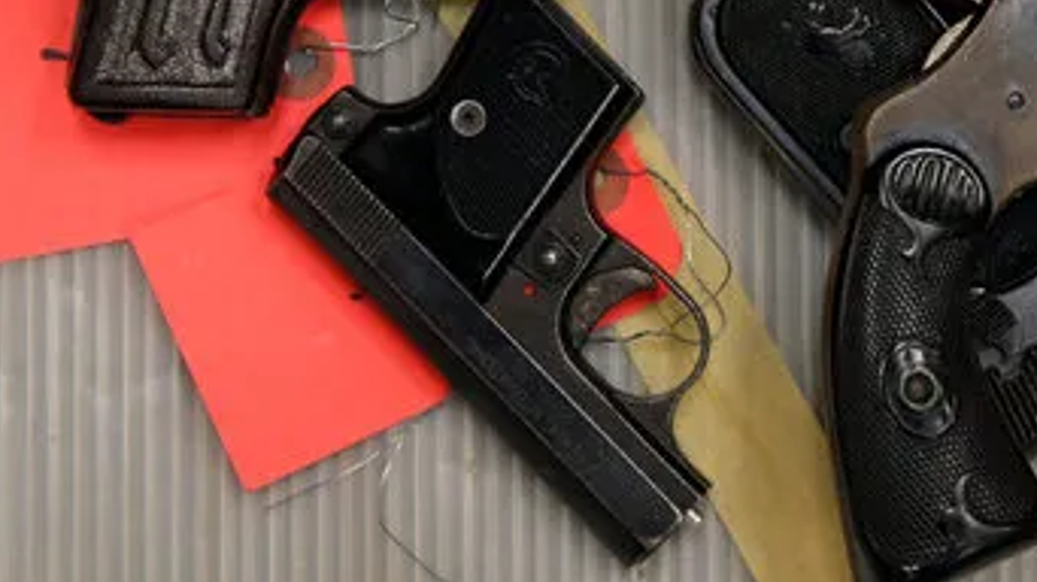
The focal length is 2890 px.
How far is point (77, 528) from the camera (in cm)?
59.2
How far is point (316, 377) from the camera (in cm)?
59.0
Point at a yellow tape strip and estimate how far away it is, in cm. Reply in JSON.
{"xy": [744, 353], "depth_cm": 59.1}
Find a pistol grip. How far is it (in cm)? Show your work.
Pixel: (920, 386)
Endpoints: (902, 156), (938, 580)
Span in pixels = sqrt((938 - 902)^2 + (580 - 156)^2) = 426 px
True span ≈ 8.0 cm
Distance from the camera = focal length * true span / span in pixels = 2890 * 8.0 / 426 = 54.3 cm
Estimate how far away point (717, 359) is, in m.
0.591
